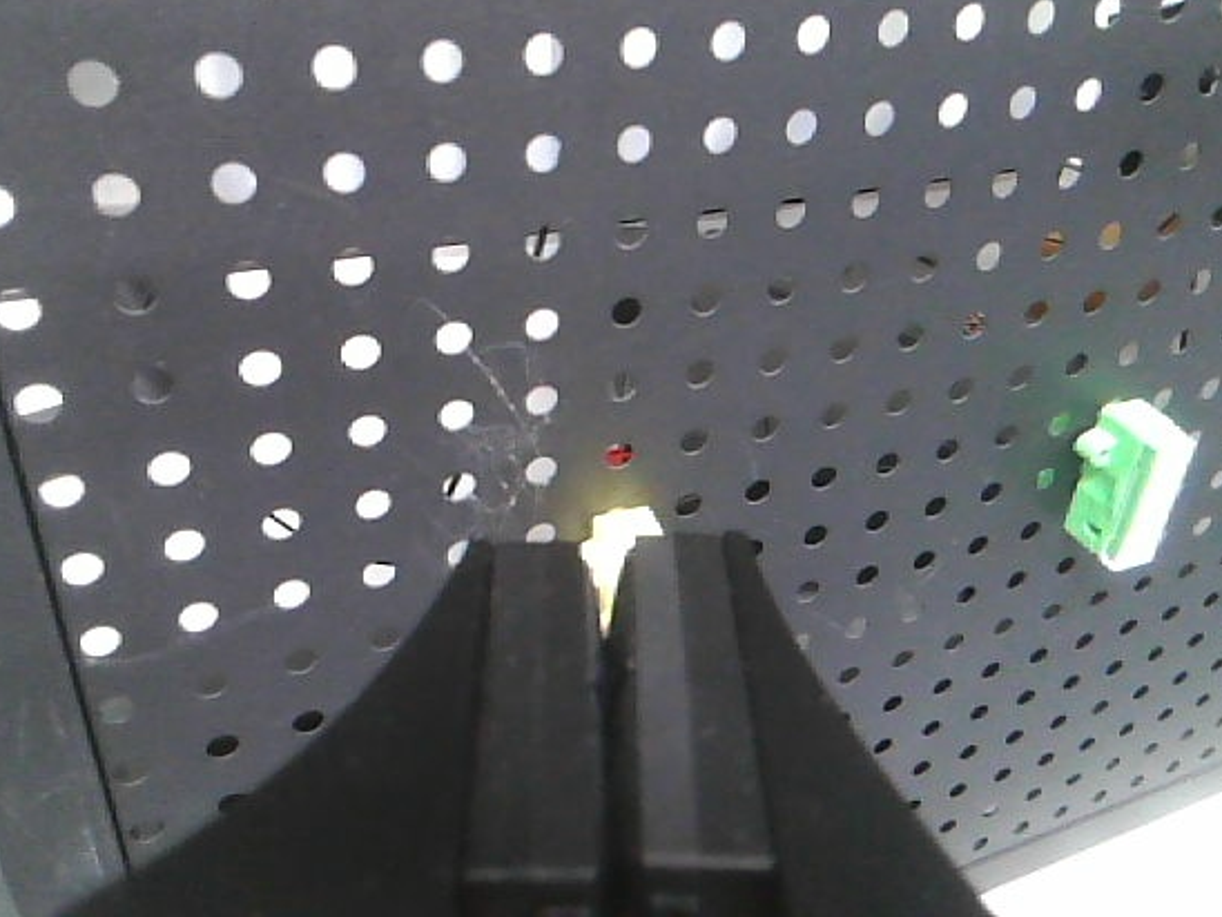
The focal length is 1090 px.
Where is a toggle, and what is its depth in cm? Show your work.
Location: (1122, 478)
Opposite edges: (1096, 555), (1150, 404)
Size in the image = √((1150 - 1096)² + (555 - 404)²) = 160 px
Physical size ≈ 3.8 cm
Depth = focal length · physical size / size in the image = 1090 · 3.8 / 160 = 25.9 cm
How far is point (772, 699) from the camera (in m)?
0.084
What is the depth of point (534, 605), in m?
0.095
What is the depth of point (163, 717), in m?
0.198
